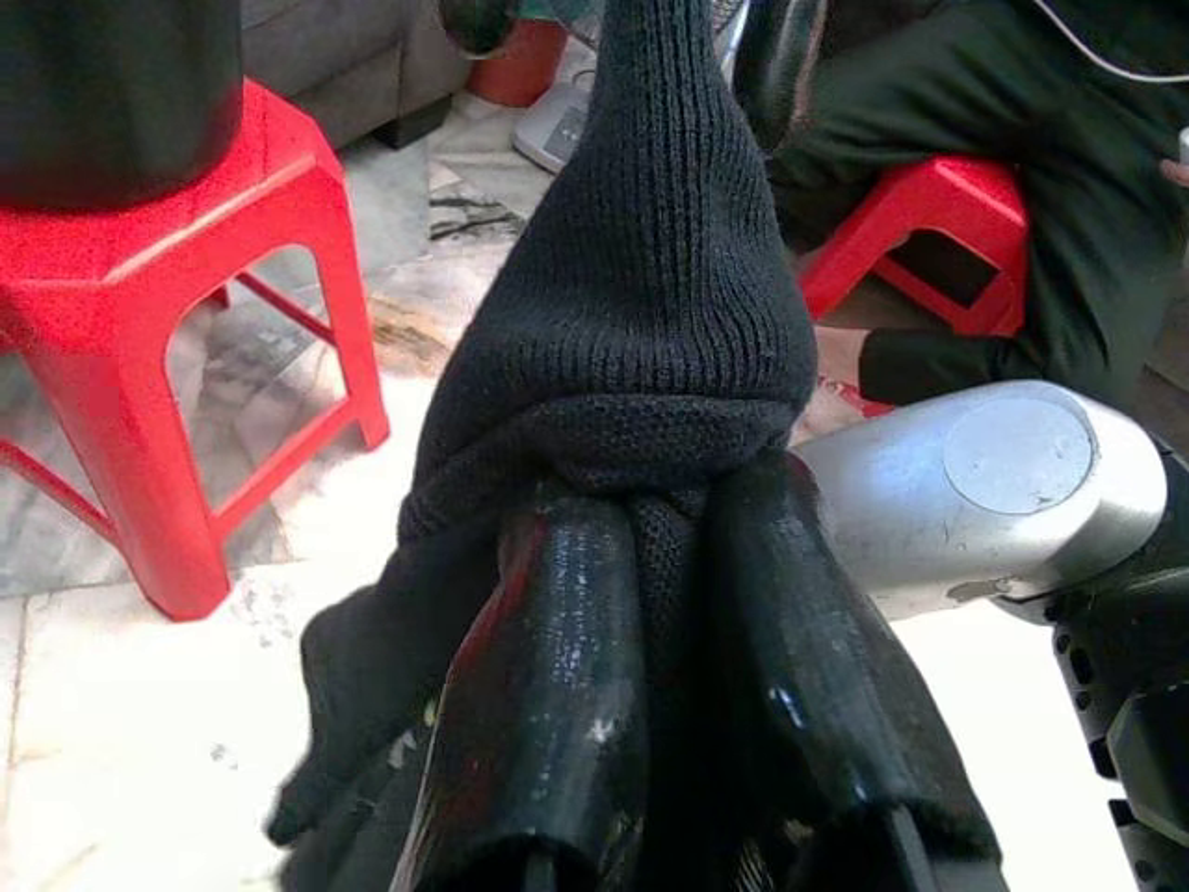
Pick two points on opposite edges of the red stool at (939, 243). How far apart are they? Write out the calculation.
Real size ≈ 22.9 cm
Opposite edges: (831, 238), (1024, 248)
Size in pixels = √((1024 − 831)² + (248 − 238)²) = 193 px
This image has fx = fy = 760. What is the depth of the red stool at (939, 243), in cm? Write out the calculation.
Distance from the camera = focal length × real size ÷ size in pixels = 760 × 22.9 ÷ 193 = 90.2 cm
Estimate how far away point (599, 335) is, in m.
0.083
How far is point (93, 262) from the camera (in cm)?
48.3
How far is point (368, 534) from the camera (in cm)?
87.3
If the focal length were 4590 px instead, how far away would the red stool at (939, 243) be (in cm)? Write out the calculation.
Distance from the camera = focal length × real size ÷ size in pixels = 4590 × 22.9 ÷ 193 = 544.6 cm
